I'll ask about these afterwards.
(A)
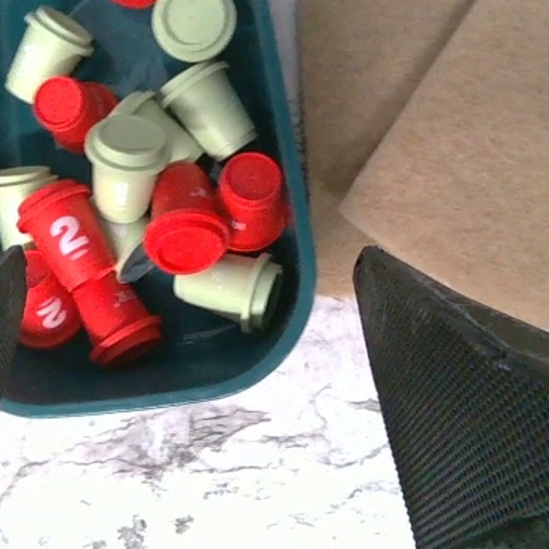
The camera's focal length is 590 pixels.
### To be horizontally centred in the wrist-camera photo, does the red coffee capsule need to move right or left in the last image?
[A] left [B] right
B

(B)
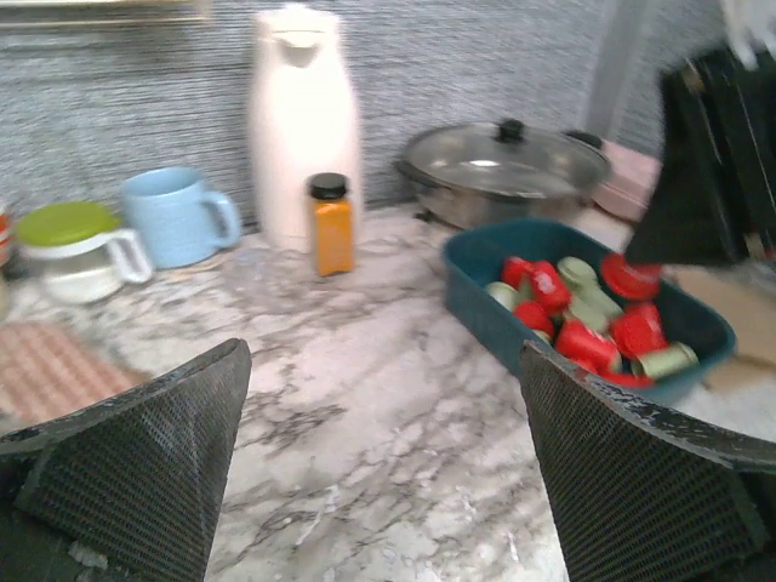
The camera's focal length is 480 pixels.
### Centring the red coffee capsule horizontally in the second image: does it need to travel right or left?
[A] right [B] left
B

